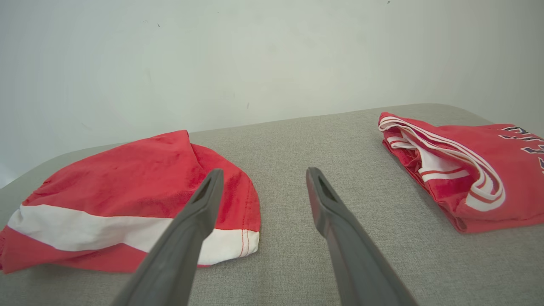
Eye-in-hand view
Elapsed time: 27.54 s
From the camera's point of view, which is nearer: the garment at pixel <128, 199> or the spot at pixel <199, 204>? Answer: The spot at pixel <199, 204>
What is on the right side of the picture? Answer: Folded red and white clothing
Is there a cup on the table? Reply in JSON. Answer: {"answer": "no"}
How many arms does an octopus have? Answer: Eight arms
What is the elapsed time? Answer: 27.54 s
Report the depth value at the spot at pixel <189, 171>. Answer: Around 223 mm
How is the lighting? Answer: The scene is evenly lit with soft light.
